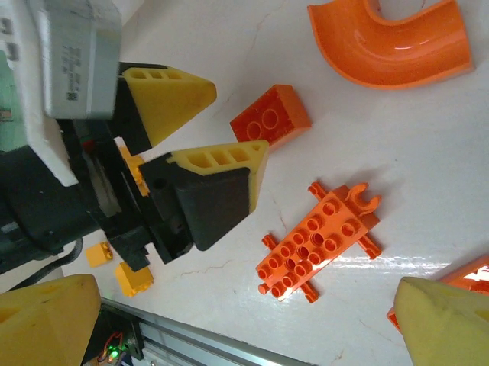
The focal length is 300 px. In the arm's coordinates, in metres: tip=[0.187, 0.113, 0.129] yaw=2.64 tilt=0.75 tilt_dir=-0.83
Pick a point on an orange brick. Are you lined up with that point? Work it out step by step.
Orange brick: at (276, 118)
Going straight down, the gripper lands at: (369, 209)
Offset right in the picture ≈ -0.064 m
Offset up in the picture ≈ 0.049 m
Picture right, in the arm's axes = (cos(yaw), sin(yaw)) = (cos(2.64), sin(2.64)) = (-0.877, 0.481)
Picture up, in the arm's axes = (-sin(yaw), cos(yaw)) = (-0.481, -0.877)
Move = offset right × picture right + offset up × picture up = -0.064 × (-0.877, 0.481) + 0.049 × (-0.481, -0.877) = (0.033, -0.074) m
Target = tip + move = (0.187, 0.113) + (0.033, -0.074) = (0.220, 0.039) m
Length of the move = √(0.033² + (-0.074)²) = 0.081 m
Lined up (within 0.02 m)? 0.081 ≥ 0.02, so no
